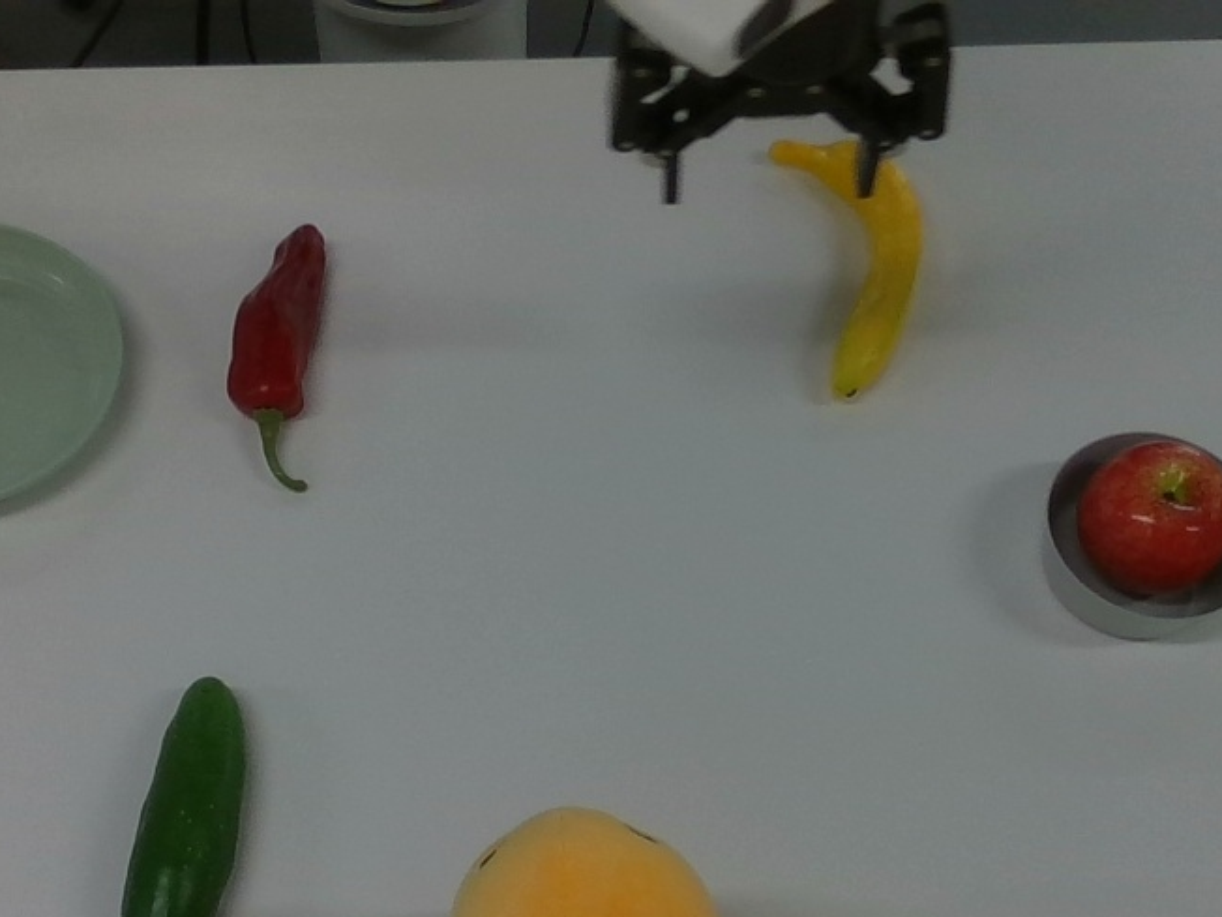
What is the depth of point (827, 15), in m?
0.66
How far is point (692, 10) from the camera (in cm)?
61.1
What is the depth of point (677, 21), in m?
0.62
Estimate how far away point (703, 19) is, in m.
0.61
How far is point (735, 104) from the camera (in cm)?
73.6
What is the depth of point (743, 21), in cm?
60.8
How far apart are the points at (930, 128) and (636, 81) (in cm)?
13.9
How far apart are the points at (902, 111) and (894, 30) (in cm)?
5.0
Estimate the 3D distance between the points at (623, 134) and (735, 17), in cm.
15.7
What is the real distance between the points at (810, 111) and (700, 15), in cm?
15.3
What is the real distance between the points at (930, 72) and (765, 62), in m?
0.09
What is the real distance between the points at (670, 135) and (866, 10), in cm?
12.0
